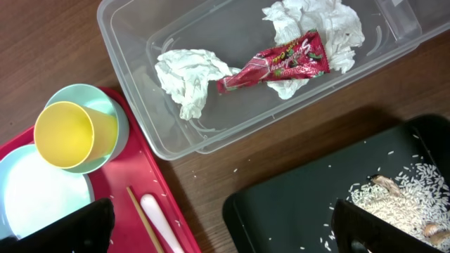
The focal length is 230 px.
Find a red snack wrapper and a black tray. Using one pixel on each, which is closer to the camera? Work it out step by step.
Red snack wrapper: pixel (294, 60), depth ≈ 27.1 cm
Black tray: pixel (277, 213), depth ≈ 29.9 cm
Depths: 27.1 < 29.9
Answer: red snack wrapper
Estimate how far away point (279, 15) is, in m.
0.288
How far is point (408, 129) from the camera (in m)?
0.278
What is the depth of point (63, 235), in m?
0.066
